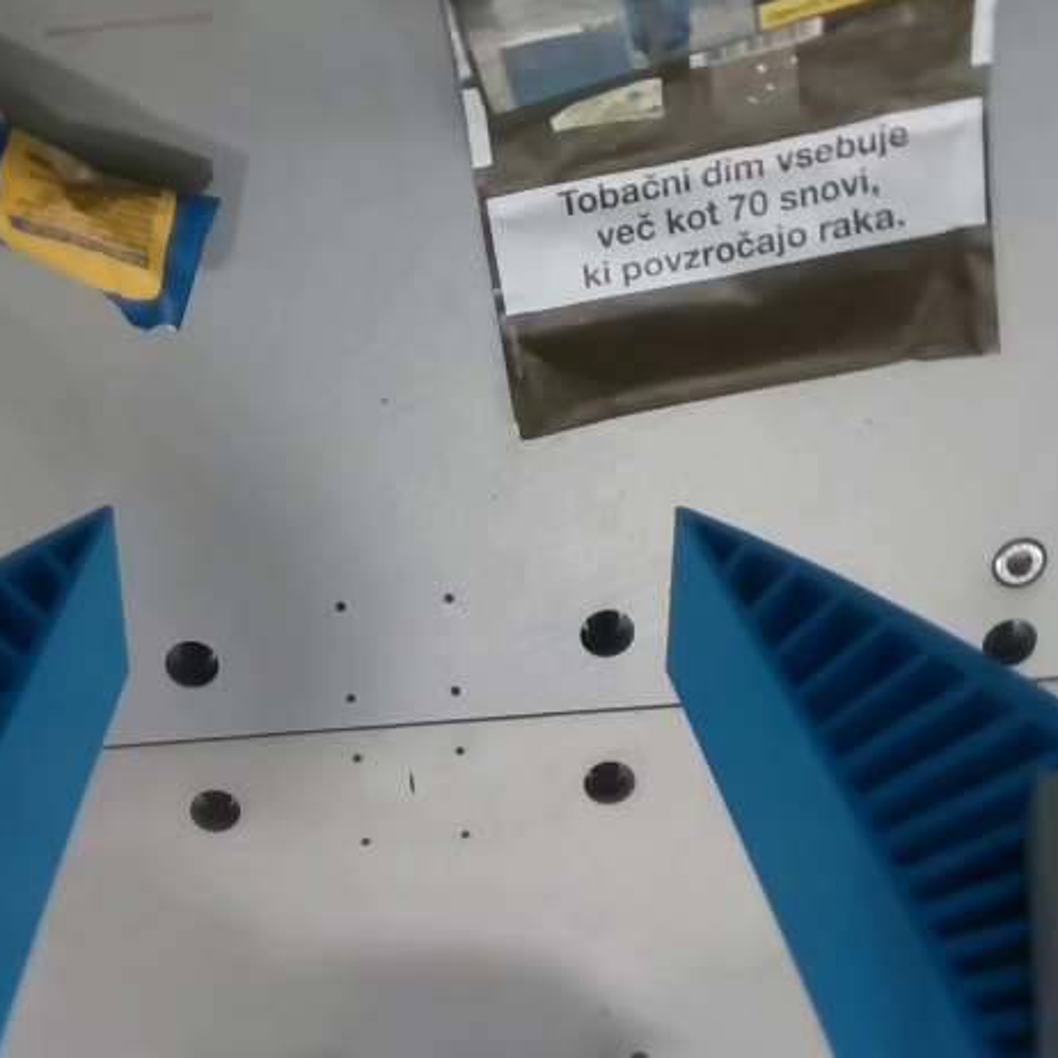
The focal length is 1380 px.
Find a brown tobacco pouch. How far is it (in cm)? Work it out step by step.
Pixel: (775, 232)
Edges: (490, 259), (986, 167)
Span in the image = √((986 - 490)² + (259 - 167)²) = 504 px
Real span ≈ 14.3 cm
Depth = focal length · real span / span in the image = 1380 · 14.3 / 504 = 39.2 cm
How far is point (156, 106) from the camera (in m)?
0.39
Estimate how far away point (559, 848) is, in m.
0.50
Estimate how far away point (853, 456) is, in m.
0.44
